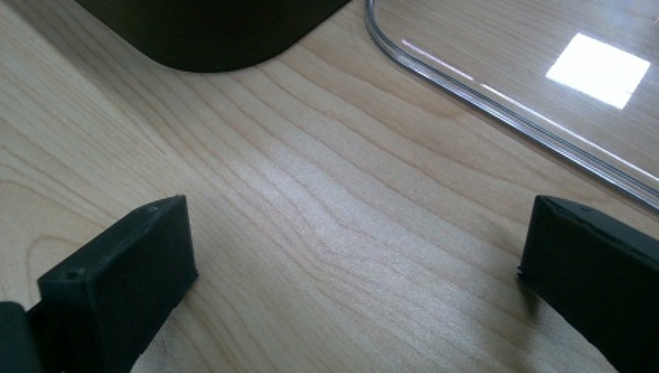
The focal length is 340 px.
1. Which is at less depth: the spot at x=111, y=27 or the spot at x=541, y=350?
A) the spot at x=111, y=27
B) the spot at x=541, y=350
B
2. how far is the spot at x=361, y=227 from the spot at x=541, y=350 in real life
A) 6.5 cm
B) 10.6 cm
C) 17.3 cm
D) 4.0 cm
A
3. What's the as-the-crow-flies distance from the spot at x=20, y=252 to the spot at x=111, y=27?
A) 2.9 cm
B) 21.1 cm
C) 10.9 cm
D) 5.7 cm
C
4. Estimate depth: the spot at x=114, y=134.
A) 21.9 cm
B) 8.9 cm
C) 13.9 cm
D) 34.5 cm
C
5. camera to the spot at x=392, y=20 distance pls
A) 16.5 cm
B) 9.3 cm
A
